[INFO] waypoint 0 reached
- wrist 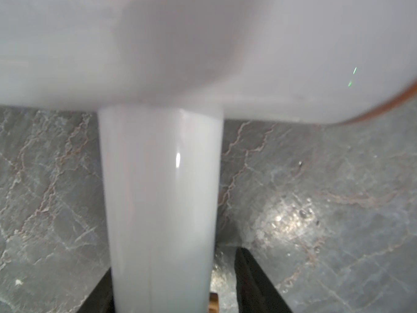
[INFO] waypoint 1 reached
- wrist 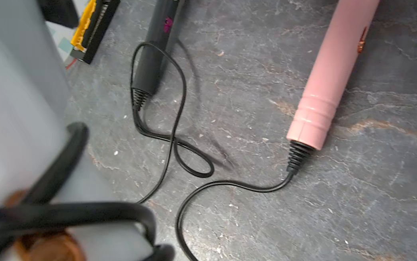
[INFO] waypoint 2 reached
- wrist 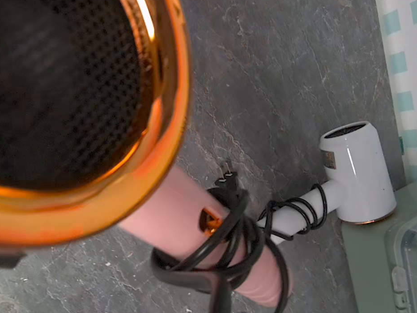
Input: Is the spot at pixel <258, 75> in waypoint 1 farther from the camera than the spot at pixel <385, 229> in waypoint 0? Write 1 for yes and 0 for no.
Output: 1
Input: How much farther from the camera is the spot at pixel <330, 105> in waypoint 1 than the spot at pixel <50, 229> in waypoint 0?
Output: 15.4 cm
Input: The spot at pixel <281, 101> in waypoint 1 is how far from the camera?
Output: 30.9 cm
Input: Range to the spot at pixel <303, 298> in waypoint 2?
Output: 42.0 cm
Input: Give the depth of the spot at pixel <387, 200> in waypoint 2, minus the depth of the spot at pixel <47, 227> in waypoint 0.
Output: 27.5 cm
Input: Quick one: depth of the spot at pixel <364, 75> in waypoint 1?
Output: 27.2 cm
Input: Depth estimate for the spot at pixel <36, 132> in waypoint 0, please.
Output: 8.8 cm
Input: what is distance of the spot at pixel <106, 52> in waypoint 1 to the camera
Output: 54.9 cm
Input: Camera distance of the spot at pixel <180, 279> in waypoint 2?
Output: 13.6 cm
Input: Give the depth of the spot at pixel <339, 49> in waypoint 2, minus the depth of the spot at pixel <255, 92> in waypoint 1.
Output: 10.1 cm
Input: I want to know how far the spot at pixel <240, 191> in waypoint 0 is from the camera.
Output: 9.6 cm
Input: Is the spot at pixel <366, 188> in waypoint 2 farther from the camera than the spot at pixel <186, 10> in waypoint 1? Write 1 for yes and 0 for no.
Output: 0
